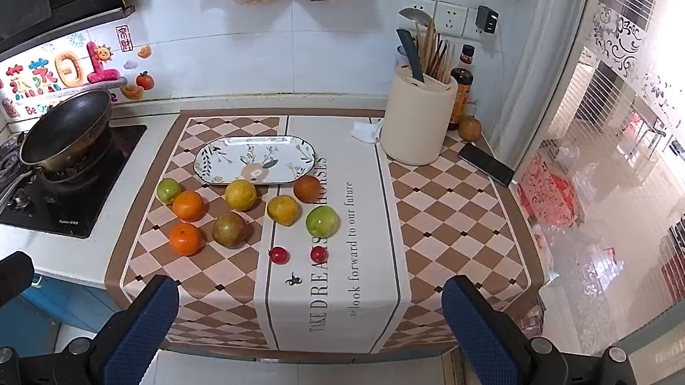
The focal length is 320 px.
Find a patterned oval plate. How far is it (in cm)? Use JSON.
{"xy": [265, 160], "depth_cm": 72.8}
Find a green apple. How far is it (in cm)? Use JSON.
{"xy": [322, 221], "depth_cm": 57.0}
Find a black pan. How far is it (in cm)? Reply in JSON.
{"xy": [68, 131], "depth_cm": 72.4}
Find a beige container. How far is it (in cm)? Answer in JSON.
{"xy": [419, 110], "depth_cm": 62.7}
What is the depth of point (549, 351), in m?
0.061
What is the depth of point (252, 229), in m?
0.607
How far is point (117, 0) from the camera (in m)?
0.545
